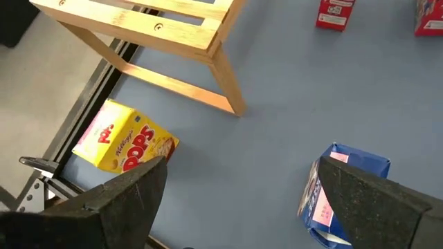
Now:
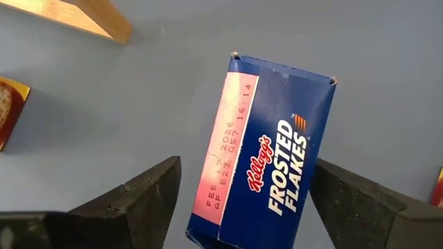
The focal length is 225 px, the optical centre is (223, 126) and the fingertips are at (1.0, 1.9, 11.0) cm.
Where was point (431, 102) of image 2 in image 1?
out of view
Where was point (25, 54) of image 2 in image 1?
[179, 119]
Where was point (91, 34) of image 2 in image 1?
[219, 110]
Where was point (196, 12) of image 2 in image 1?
[291, 99]
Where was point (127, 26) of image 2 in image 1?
[244, 106]
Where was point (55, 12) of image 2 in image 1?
[200, 96]
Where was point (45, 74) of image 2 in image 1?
[189, 132]
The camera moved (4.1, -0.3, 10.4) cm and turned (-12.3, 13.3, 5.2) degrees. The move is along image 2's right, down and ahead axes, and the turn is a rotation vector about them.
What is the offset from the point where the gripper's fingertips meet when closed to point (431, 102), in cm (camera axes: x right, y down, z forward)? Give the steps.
Same point in image 1: out of view, so can't triangulate
Depth by eye ≈ 20.7 cm
Right of the camera ≈ 19.4 cm
Down from the camera ≈ -2.2 cm
From the fingertips = (right, down, depth) - fingertips = (19.4, -2.2, 20.7) - (1.0, 1.9, 11.0) = (18.4, -4.1, 9.7) cm
Between the fingers? no
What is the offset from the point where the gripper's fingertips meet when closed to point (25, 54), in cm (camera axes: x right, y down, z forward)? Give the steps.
Same point in image 1: (179, 119)
Lens distortion: small
With the camera's turn undone = (179, 119) rotated by (12.3, -13.3, -5.2) degrees = (116, 74)
Parallax in x = 116 - 25 = 91 px
Pixels from centre = 116 - 223 = -107 px
Depth = (focal length * move right - pixels from centre * move ahead) / parallax = (225 * 4.1 - (-107) * 10.4) / 91 = (922.5 - (-1112.8)) / 91 = 2035.3 / 91 = 22.4 cm
Right of the camera ≈ -20.0 cm
Down from the camera ≈ -7.3 cm
From the fingertips = (right, down, depth) - fingertips = (-20.0, -7.3, 22.4) - (1.0, 1.9, 11.0) = (-21.0, -9.2, 11.4) cm
Between the fingers? no
